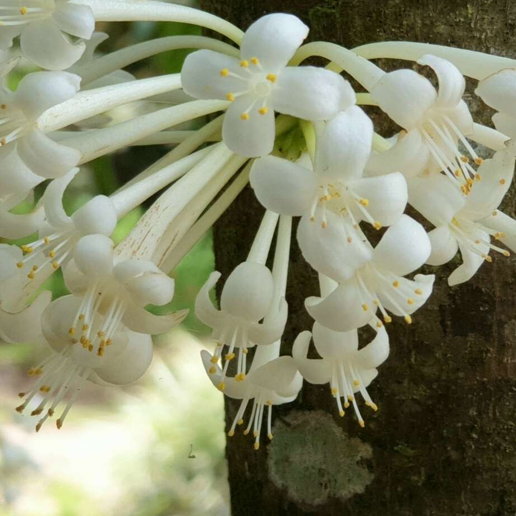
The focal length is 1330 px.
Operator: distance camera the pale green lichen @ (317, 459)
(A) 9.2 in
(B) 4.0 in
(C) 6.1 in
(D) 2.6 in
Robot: A
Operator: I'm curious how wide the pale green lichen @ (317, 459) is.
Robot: 0.6 in
